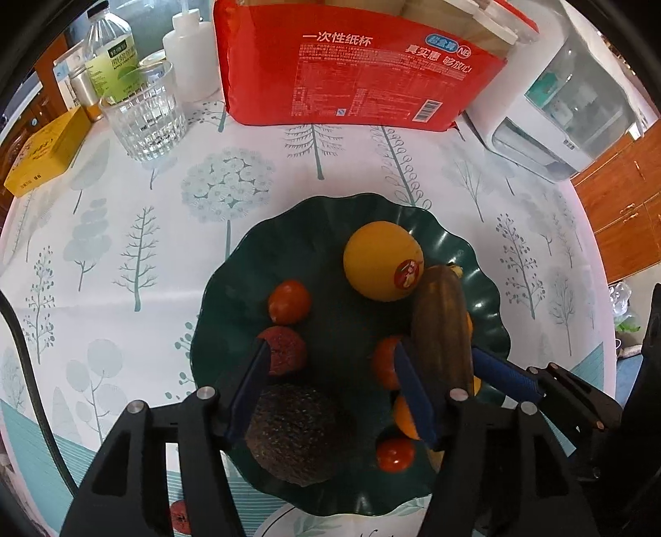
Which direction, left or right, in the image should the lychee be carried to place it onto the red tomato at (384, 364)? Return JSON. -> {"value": "right"}
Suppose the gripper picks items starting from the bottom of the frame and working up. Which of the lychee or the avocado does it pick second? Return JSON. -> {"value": "the lychee"}
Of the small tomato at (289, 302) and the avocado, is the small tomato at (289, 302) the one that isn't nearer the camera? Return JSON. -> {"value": "yes"}
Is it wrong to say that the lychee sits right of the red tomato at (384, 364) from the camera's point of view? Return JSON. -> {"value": "yes"}
